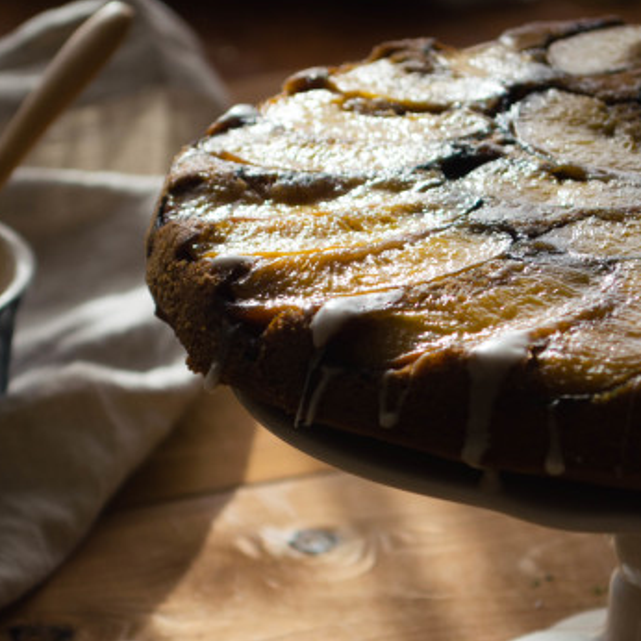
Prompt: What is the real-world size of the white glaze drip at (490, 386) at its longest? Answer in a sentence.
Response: I'd say 26 mm.

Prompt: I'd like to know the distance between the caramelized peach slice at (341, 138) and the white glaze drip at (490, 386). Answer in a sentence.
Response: The distance is about 104 mm.

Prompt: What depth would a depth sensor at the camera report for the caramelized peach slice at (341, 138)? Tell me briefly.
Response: Somewhere near 511 mm.

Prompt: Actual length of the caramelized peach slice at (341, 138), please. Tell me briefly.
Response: around 64 mm

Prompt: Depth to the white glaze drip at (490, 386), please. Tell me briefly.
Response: Close to 429 mm.

